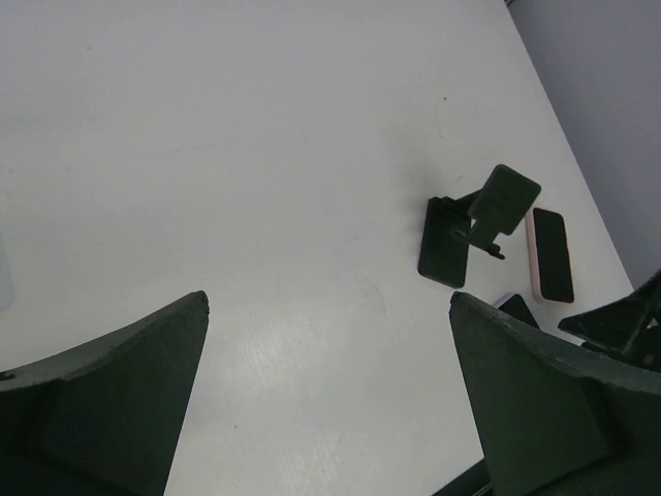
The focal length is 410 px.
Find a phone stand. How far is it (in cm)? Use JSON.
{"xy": [497, 207], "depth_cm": 46.1}
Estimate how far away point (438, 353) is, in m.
0.496
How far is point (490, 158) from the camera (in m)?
0.627
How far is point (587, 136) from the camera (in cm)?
74.4
